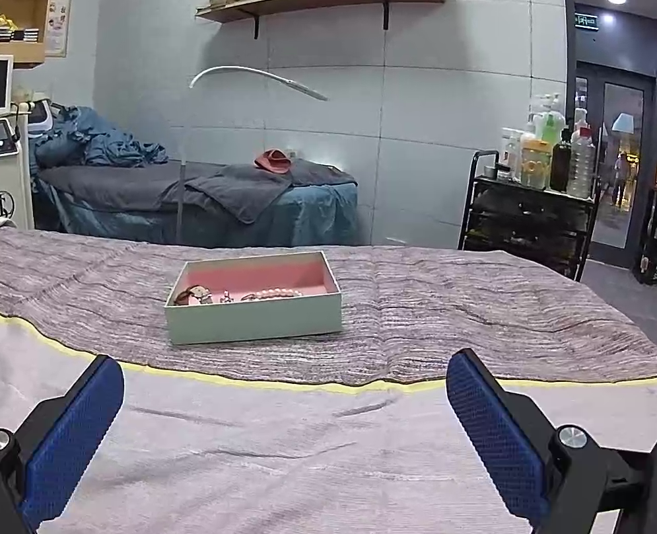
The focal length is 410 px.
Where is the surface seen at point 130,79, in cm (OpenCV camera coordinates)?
(-131.4, -125.4, 227.5)

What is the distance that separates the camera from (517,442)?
0.077 m

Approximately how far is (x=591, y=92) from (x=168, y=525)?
4171 millimetres

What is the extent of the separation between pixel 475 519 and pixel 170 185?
50.70 inches

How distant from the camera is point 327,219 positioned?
1328mm

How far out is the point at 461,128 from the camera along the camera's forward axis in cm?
141.2

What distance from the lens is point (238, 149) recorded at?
195.9 cm

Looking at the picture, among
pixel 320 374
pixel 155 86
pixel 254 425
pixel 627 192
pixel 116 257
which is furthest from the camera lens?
pixel 627 192

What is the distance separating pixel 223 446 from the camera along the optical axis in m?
0.271

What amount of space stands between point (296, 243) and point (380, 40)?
3.069 feet

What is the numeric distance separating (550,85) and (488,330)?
1.176 meters

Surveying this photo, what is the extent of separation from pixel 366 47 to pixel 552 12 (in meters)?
0.786

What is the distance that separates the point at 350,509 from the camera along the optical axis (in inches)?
8.89

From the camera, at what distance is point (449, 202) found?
1519mm

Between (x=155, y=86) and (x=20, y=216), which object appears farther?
(x=155, y=86)

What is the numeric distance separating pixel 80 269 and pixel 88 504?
0.509 m

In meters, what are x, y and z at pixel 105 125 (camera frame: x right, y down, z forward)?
(-1.223, -0.774, 1.900)

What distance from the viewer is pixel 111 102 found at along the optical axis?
2431 mm

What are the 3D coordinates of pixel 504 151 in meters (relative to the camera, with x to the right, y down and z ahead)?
(0.505, -0.316, 1.037)

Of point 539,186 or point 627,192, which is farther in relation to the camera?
point 627,192

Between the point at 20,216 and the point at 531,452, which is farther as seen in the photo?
the point at 20,216

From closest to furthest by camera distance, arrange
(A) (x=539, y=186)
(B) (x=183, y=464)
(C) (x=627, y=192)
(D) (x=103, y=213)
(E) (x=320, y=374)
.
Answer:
(B) (x=183, y=464) → (E) (x=320, y=374) → (A) (x=539, y=186) → (D) (x=103, y=213) → (C) (x=627, y=192)

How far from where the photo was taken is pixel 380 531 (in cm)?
20.9
